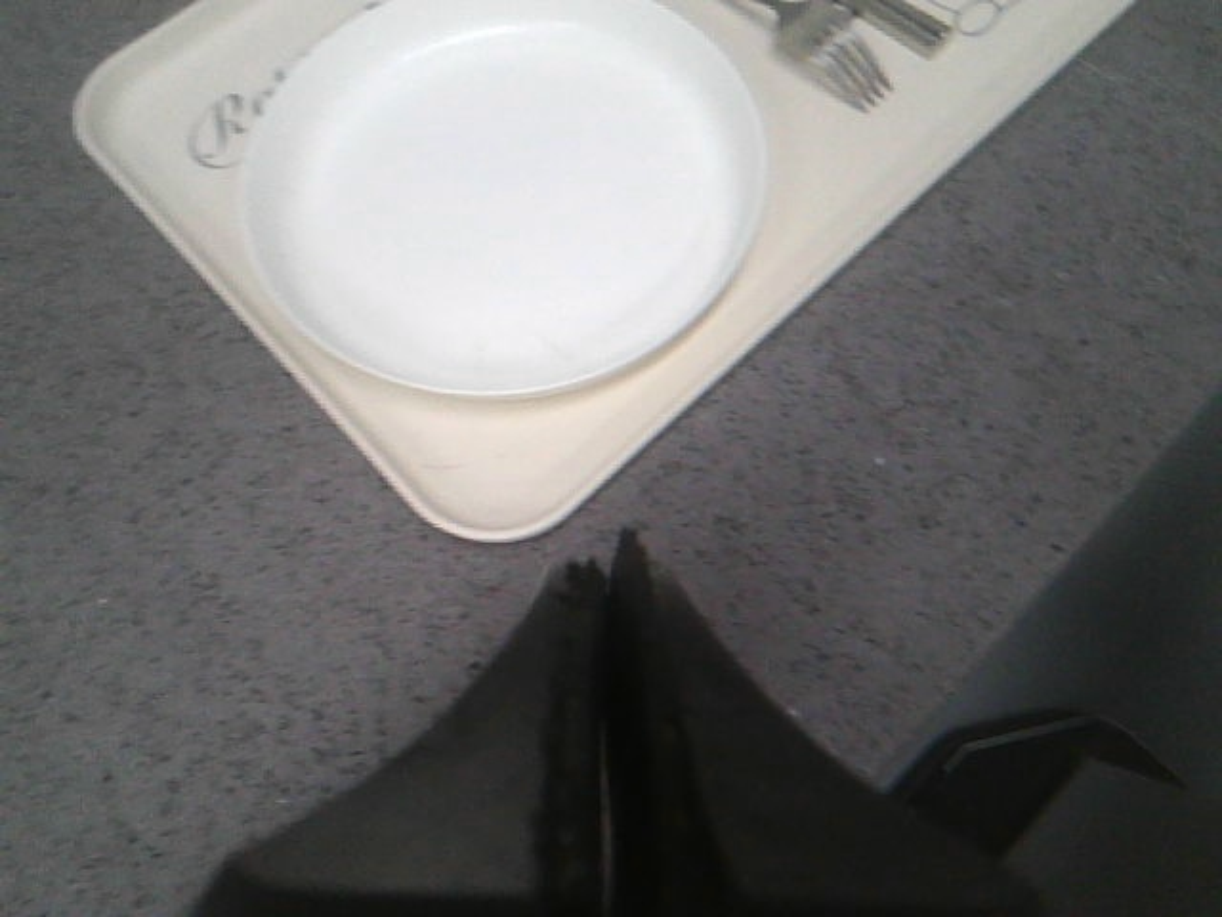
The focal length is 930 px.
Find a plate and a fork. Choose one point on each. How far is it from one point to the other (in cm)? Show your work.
Plate: at (503, 195), depth ≈ 34.6 cm
Fork: at (816, 37), depth ≈ 37.1 cm
Offset across the image ≈ 13.8 cm
Depth offset = 37.1 − 34.6 = 2.5 cm
Straight-line distance = √(offset across the image² + depth offset²) = √(13.8² + 2.5²) = 14.0 cm
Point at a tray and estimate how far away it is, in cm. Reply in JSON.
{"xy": [167, 113], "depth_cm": 37.8}
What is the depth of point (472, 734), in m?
0.078
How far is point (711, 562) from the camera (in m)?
0.284
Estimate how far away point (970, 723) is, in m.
0.261
